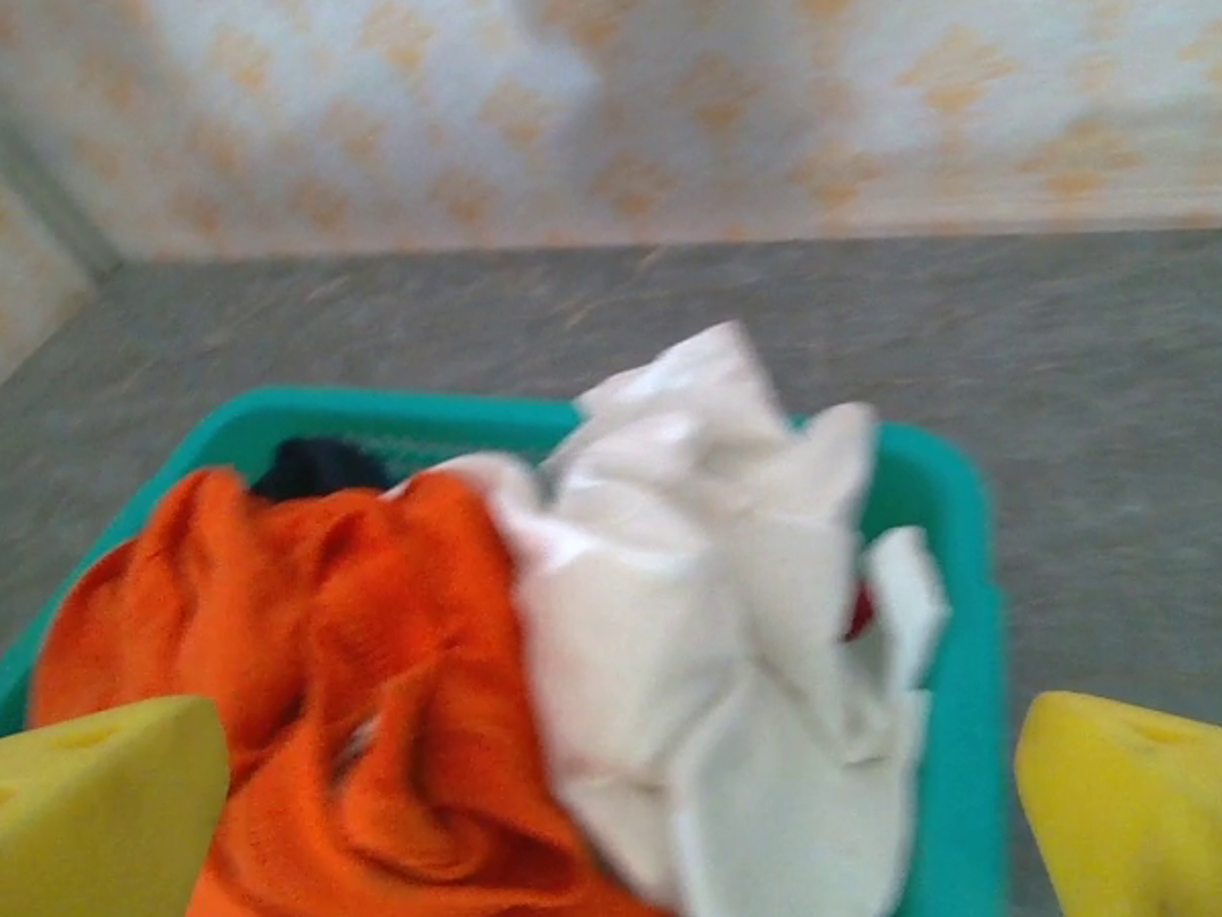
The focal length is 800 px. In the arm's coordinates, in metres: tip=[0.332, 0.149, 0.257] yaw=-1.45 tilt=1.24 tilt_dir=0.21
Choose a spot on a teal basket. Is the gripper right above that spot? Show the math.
Teal basket: pixel (927, 488)
Going straight down, the gripper lands: below the image
Error right in the image ≈ 0.074 m
Error up in the image ≈ 0.137 m
Image right, in the arm's axes = (cos(yaw), sin(yaw)) = (cos(-1.45), sin(-1.45)) = (0.121, -0.993)
Image up, in the arm's axes = (-sin(yaw), cos(yaw)) = (0.993, 0.121)
Move = error right × image right + error up × image up = 0.074 × (0.121, -0.993) + 0.137 × (0.993, 0.121) = (0.145, -0.057) m
Goal = tip + move = (0.332, 0.149) + (0.145, -0.057) = (0.477, 0.092) m
Length of the move = √(0.145² + (-0.057)²) = 0.156 m
Lined up (within 0.02 m)? 0.156 ≥ 0.02, so no
